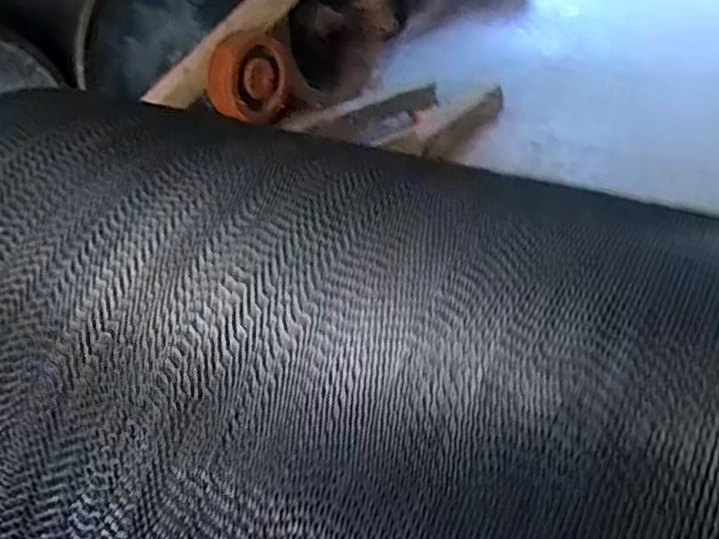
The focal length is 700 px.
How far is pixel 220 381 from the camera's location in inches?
15.65

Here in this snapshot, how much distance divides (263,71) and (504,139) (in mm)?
863

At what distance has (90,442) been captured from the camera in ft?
1.36

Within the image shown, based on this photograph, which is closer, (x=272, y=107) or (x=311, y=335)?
(x=311, y=335)

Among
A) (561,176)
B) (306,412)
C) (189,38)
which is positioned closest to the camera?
(306,412)

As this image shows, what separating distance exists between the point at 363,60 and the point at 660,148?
990 mm

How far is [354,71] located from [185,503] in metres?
2.12

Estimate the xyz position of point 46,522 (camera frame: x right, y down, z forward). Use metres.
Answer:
(-0.190, 0.154, 0.423)

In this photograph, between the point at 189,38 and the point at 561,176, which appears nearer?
the point at 189,38

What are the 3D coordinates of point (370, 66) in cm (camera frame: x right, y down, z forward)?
(3.6, -68.5, 234.6)

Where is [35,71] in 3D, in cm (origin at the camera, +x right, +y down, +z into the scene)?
(-73.8, -45.2, 158.4)

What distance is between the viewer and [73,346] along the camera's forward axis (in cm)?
45.0

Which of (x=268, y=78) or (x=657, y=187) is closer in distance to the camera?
(x=268, y=78)

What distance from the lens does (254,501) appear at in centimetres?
36.1

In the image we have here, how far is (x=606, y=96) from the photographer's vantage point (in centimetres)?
242.1

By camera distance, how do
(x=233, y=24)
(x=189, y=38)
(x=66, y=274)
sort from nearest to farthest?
(x=66, y=274) → (x=233, y=24) → (x=189, y=38)

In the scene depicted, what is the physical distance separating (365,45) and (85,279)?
201.1 cm

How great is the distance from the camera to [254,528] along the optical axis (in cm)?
35.6

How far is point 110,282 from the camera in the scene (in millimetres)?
464

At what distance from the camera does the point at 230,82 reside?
5.517ft

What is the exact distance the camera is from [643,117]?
2261 millimetres

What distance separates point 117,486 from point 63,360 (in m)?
0.10

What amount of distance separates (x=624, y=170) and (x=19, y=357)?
6.360ft
